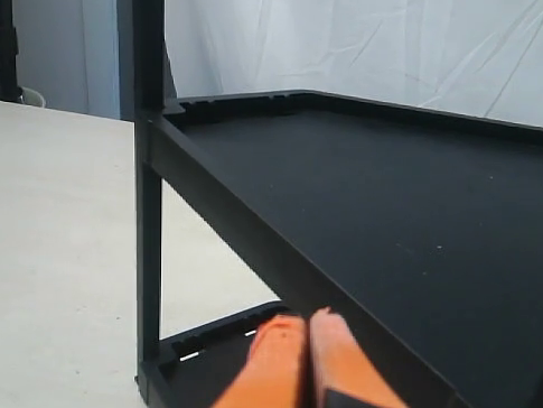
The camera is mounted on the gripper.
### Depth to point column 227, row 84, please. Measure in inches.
31.1

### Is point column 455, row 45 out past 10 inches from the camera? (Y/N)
Y

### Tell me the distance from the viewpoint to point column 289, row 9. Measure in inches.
28.4

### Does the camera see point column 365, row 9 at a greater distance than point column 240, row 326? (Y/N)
Y

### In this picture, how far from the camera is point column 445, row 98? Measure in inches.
27.9

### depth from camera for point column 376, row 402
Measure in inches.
3.2

